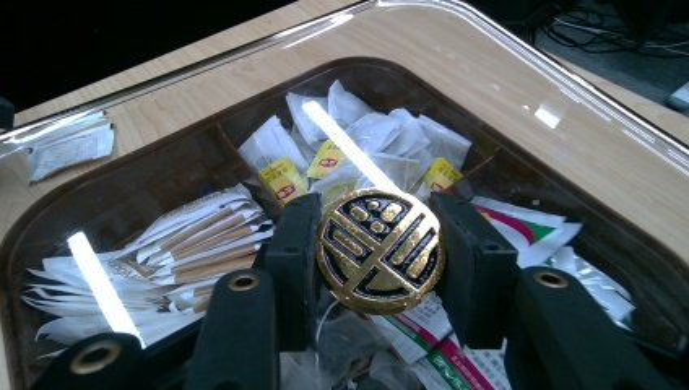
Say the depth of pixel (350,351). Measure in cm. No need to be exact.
14 centimetres.
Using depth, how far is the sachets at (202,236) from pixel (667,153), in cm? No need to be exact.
35 centimetres.
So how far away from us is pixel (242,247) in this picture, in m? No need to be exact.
0.18 metres.
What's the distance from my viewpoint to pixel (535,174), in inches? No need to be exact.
8 inches.
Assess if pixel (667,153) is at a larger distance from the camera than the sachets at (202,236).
Yes.
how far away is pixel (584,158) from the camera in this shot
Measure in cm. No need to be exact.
28 centimetres.
